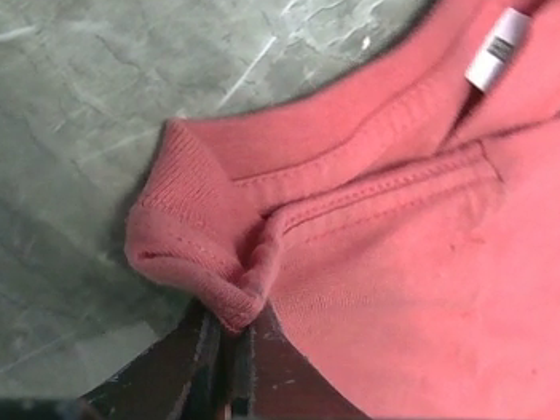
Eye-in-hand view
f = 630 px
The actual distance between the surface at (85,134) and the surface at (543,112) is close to 15 cm.
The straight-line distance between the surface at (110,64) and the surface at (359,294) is 9 cm.
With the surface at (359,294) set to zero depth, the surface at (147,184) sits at -4 cm.
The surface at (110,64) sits 12 cm from the camera.
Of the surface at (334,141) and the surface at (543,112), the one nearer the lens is the surface at (334,141).
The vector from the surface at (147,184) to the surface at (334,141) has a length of 5 cm.
